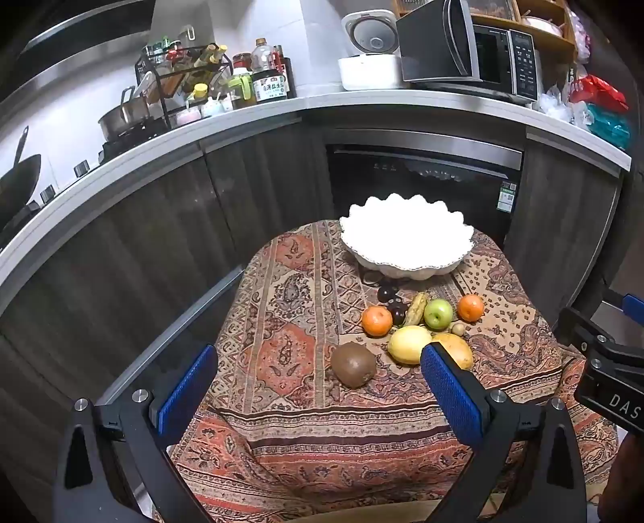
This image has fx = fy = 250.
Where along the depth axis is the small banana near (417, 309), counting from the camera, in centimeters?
The camera is 36.9 centimeters from the small banana near (417, 309).
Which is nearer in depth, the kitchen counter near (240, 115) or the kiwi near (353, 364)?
Pretty sure it's the kiwi.
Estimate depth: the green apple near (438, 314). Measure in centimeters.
Estimated at 34.5 centimeters.
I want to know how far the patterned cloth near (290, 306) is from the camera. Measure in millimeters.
449 millimeters.
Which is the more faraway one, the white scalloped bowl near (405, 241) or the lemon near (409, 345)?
It's the white scalloped bowl.
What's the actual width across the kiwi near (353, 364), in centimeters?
It's about 5.8 centimeters across.
